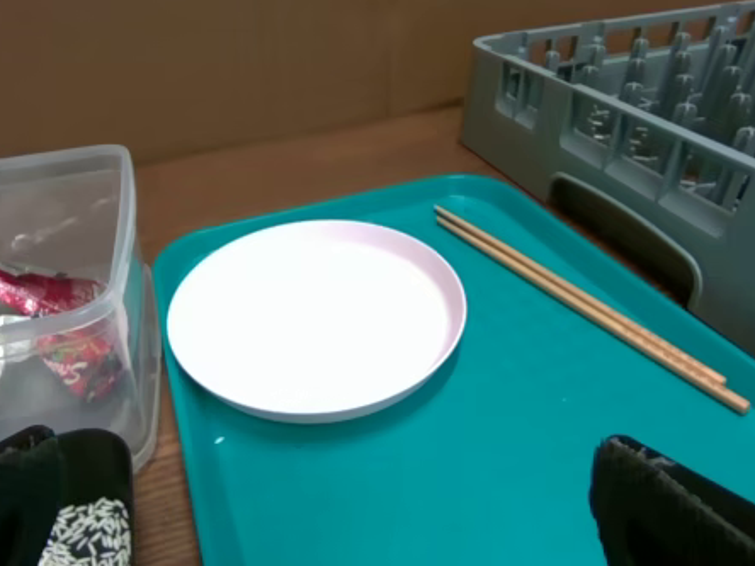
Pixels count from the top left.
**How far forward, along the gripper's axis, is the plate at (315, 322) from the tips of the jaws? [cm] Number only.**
23.5

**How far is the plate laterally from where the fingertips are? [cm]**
left 0.9

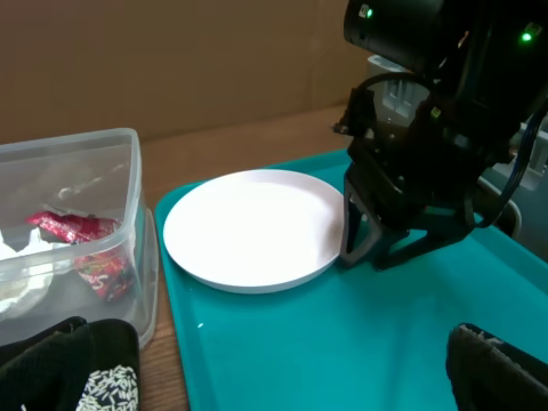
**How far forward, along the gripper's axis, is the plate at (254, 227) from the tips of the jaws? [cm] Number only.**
26.4

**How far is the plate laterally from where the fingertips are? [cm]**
left 1.8

